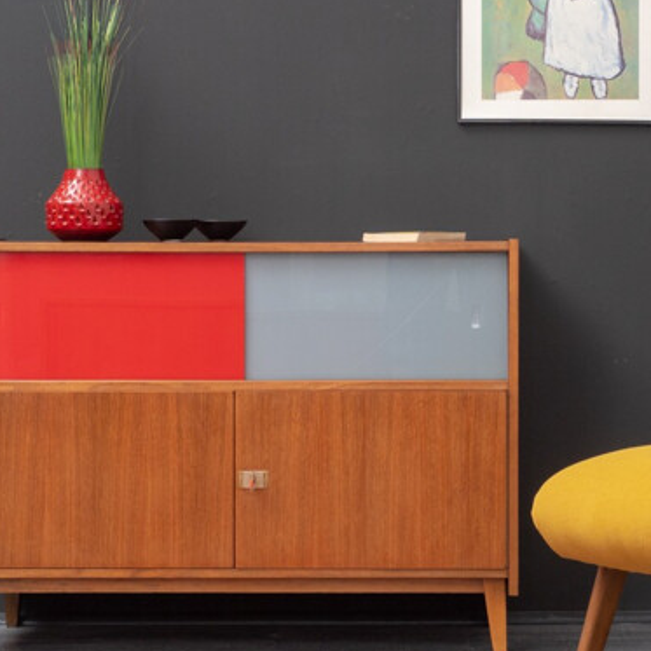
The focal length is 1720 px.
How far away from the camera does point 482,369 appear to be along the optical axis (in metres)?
3.75

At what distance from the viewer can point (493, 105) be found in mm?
4093

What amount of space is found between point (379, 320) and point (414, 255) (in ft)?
0.53

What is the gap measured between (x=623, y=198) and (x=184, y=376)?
3.75ft

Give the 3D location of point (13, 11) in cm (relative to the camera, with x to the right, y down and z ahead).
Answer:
(-74, -75, 417)

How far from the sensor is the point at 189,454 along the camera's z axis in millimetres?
3757

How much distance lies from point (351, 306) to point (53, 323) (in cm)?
65

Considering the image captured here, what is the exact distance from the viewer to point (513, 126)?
411cm

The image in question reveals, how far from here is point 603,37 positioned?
13.3ft

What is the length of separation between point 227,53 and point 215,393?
2.92 feet

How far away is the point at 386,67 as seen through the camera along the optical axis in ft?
13.6

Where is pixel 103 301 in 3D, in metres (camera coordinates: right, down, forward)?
(-0.48, -0.05, 3.80)

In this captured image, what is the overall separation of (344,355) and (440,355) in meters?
0.21

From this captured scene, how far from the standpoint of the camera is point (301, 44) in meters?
4.14

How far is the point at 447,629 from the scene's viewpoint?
402 cm

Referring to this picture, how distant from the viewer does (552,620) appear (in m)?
4.08

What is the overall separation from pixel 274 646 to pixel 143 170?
3.88 feet

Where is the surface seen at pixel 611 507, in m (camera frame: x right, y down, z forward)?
(0.47, 0.30, 2.78)
